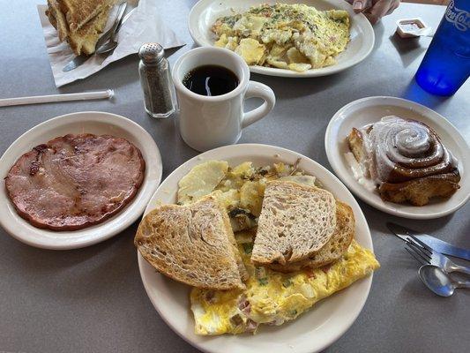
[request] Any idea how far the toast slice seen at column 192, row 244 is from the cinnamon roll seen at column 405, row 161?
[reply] Roughly 250 millimetres in a straight line.
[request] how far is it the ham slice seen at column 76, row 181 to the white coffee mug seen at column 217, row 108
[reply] Roughly 168 millimetres in a straight line.
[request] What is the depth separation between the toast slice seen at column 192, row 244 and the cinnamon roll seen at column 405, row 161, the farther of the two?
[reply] By about 76 millimetres.
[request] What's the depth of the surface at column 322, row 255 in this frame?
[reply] 488 millimetres or so.
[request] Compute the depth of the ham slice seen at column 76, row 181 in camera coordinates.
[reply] Looks like 553 millimetres.
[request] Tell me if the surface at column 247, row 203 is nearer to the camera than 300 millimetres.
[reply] Nope.
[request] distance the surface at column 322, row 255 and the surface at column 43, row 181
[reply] It comes to 297 millimetres.
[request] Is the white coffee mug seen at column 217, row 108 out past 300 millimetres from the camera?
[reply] Yep.
